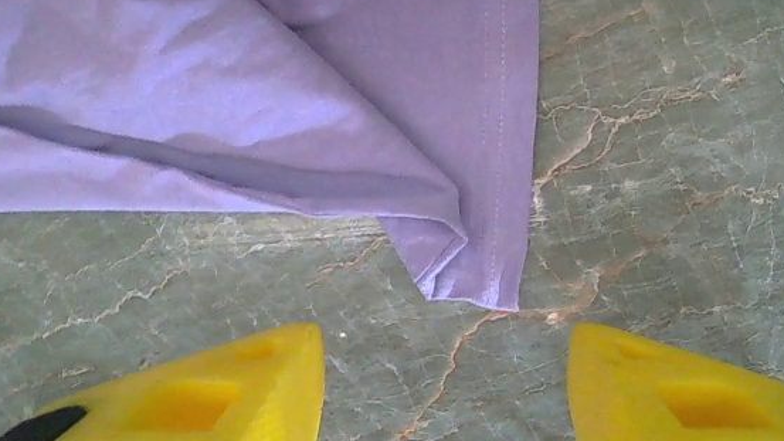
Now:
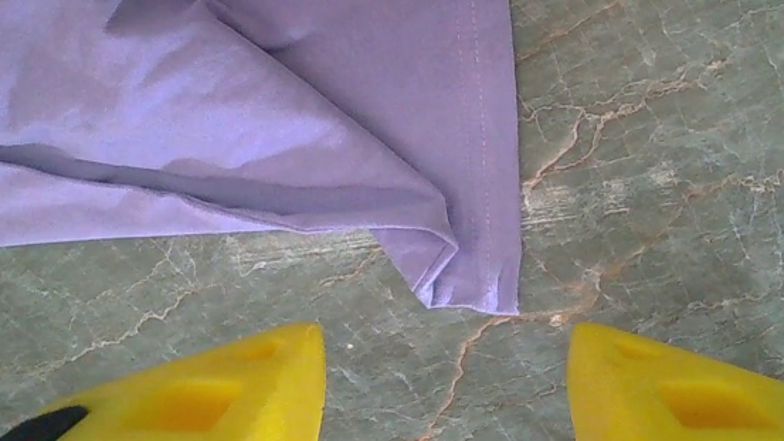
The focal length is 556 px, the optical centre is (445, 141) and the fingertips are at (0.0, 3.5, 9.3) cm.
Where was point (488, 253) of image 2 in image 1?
[494, 247]
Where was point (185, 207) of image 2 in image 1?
[186, 183]
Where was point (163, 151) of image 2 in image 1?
[172, 123]
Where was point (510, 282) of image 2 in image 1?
[513, 278]
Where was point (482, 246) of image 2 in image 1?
[489, 240]
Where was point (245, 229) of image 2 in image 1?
[248, 209]
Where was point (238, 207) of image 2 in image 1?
[245, 187]
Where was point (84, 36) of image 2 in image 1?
out of view
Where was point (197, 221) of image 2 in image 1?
[198, 199]
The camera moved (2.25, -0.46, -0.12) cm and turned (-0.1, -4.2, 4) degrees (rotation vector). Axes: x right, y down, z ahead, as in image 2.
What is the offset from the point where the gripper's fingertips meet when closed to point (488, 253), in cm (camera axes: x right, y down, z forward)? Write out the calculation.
Match in image 1: (494, 247)
Lens distortion: small
Without the rotation = (494, 247) rotated by (0.1, 4.2, -4) degrees = (543, 242)
Disparity in x = 543 - 488 = 55 px
Pixels from centre = 543 - 445 = 98 px
Depth = (focal length * move right - pixels from centre * move ahead) / disparity = (556 * 2.25 - 98 * (-0.12)) / 55 = (1251 - (-11.76)) / 55 = 1262.76 / 55 = 23.0 cm
Right of the camera = (x - centre x) * depth / focal length = (488 - 445) * 23.0 / 556 = 1.8 cm
Down from the camera = (y - centre y) * depth / focal length = (253 - 141) * 23.0 / 556 = 4.6 cm
Offset = (right, down, depth) - fingertips = (1.8, 4.6, 23.0) - (0.0, 3.5, 9.3) = (1.8, 1.1, 13.7) cm
Between the fingers? no
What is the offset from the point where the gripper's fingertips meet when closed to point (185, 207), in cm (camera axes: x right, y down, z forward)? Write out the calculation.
Match in image 1: (186, 183)
Lens distortion: small
Without the rotation = (186, 183) rotated by (0.1, 4.2, -4) degrees = (237, 197)
Disparity in x = 237 - 185 = 52 px
Pixels from centre = 237 - 445 = -208 px
Depth = (focal length * move right - pixels from centre * move ahead) / disparity = (556 * 2.25 - (-208) * (-0.12)) / 52 = (1251 - 24.96) / 52 = 1226.04 / 52 = 23.6 cm
Right of the camera = (x - centre x) * depth / focal length = (185 - 445) * 23.6 / 556 = -11.0 cm
Down from the camera = (y - centre y) * depth / focal length = (207 - 141) * 23.6 / 556 = 2.8 cm
Offset = (right, down, depth) - fingertips = (-11.0, 2.8, 23.6) - (0.0, 3.5, 9.3) = (-11.0, -0.7, 14.3) cm
Between the fingers? no
